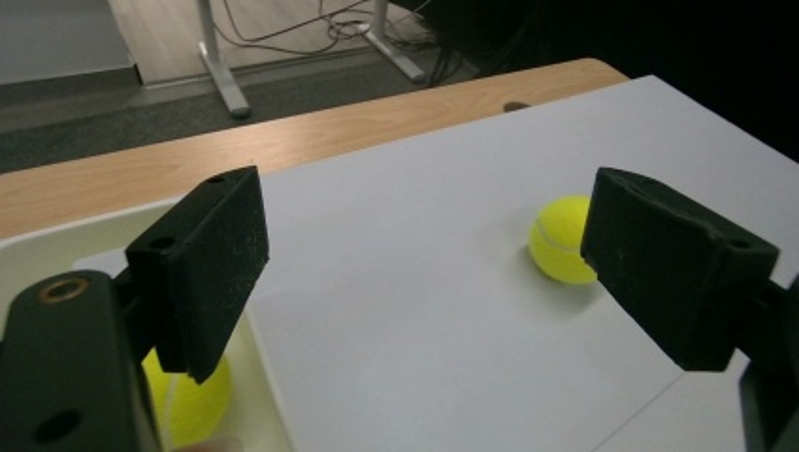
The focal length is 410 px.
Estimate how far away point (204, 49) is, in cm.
167.6
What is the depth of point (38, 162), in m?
1.232
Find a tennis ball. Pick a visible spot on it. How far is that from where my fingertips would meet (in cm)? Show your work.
Where the fingertips would meet: at (417, 208), depth ~ 10.8 cm
Tennis ball: at (558, 226), depth ~ 29.0 cm
Forward = object depth - fingertip depth = 29.0 - 10.8 = 18.2 cm
Right of the fingertips ~ 10.8 cm
Down from the fingertips ~ 0.5 cm
Distance = sqrt(forward**2 + right**2 + down**2) = sqrt(18.2**2 + 10.8**2 + 0.5**2) = 21.2 cm
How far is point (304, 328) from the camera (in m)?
0.269
